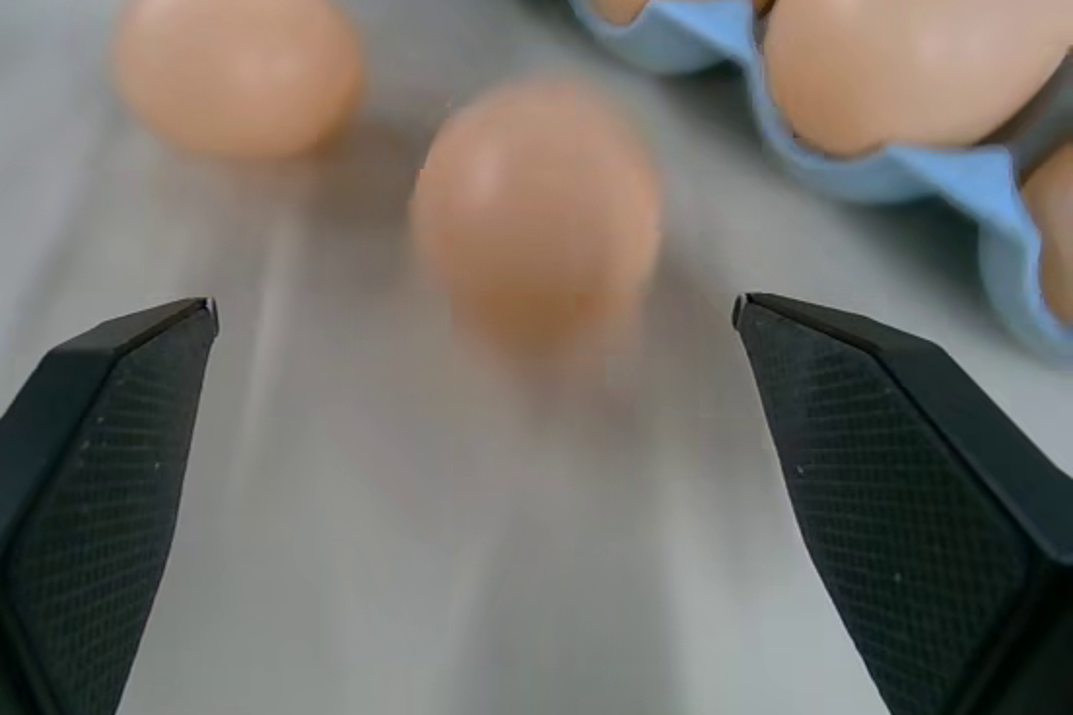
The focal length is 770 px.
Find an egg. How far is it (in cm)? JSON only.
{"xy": [238, 57], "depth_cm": 13.6}
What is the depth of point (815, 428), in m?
0.084
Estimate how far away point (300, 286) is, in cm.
14.8
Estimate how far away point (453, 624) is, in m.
0.110
